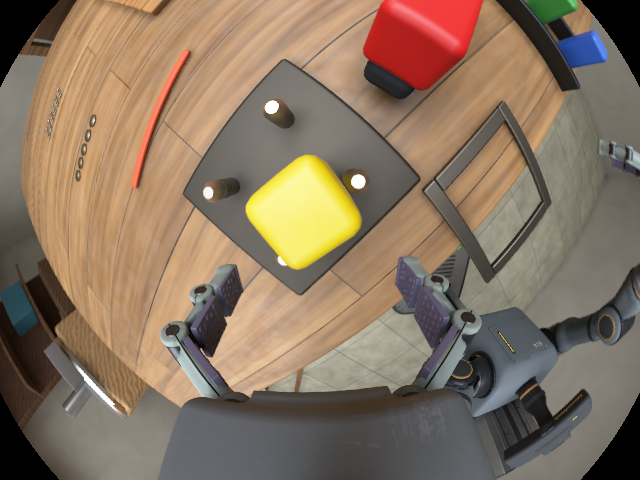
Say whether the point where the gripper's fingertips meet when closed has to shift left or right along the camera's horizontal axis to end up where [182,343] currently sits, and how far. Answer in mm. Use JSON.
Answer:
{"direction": "left", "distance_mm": 57}

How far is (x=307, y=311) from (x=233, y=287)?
199mm

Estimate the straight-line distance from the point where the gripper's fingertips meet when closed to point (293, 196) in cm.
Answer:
5.6

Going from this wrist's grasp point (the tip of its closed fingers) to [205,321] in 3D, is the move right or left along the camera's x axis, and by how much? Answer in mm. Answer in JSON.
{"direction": "left", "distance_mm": 54}

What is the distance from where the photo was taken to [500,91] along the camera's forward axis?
17.3 centimetres

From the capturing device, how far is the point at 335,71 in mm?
194

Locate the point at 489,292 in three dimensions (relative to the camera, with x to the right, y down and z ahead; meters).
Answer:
(1.290, 0.399, 1.232)

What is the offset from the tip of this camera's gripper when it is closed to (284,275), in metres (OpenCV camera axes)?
(-0.045, 0.023, 0.134)

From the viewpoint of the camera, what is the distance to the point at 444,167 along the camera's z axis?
0.711ft

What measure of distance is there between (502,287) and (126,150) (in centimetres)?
207.9

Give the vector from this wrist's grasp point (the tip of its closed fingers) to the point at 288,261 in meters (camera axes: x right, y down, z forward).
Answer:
(-0.017, -0.011, -0.017)

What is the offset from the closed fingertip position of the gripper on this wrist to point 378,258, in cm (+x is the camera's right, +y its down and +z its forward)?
(7.7, 0.1, 13.1)

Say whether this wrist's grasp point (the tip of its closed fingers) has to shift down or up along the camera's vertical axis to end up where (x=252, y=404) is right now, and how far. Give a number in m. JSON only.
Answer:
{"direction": "down", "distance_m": 0.019}

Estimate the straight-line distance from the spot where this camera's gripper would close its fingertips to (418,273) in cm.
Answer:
6.3

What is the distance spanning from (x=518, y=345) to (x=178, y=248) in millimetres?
756

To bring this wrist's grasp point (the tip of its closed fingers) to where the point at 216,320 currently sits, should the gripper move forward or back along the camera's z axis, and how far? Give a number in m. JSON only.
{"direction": "back", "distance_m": 0.041}

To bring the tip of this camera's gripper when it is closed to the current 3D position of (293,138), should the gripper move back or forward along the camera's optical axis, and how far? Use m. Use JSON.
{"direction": "forward", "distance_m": 0.076}

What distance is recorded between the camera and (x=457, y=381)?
11.92 inches

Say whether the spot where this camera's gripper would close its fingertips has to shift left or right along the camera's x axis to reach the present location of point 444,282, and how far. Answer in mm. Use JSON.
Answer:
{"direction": "right", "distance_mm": 69}

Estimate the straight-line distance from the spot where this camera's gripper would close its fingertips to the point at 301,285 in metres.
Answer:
0.144
